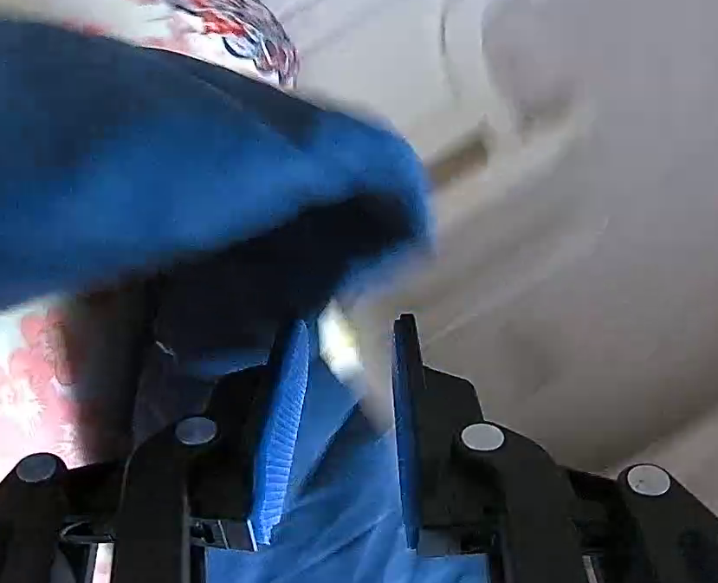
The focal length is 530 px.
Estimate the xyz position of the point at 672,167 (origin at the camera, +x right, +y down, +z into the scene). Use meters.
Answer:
(0.667, -0.240, 0.978)

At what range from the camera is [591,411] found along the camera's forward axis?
1190 mm

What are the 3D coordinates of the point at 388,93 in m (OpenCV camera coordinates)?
(0.057, -0.382, 0.987)

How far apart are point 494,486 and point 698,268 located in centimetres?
121.5

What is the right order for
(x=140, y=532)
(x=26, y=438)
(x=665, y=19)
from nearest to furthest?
(x=140, y=532)
(x=26, y=438)
(x=665, y=19)

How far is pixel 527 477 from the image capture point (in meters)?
0.073

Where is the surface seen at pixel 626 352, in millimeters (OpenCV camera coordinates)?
(611, 159, 1127)

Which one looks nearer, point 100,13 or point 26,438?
point 26,438

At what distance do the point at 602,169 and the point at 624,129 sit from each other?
0.317 ft

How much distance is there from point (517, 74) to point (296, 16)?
1.508 feet

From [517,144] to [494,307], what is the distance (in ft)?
1.169

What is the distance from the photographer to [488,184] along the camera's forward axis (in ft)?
3.293

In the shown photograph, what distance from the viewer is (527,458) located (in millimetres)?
77

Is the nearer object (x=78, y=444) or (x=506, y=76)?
(x=78, y=444)

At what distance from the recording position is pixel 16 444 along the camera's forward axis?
0.133 meters

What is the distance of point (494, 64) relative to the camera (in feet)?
3.177

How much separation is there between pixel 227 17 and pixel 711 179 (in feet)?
3.353

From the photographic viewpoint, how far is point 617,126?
0.971 meters

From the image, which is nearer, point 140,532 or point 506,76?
point 140,532

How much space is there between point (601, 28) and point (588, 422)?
0.903m

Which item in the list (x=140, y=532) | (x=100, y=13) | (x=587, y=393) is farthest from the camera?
(x=587, y=393)

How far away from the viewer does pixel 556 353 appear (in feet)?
3.779

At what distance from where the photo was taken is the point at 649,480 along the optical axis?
70 millimetres
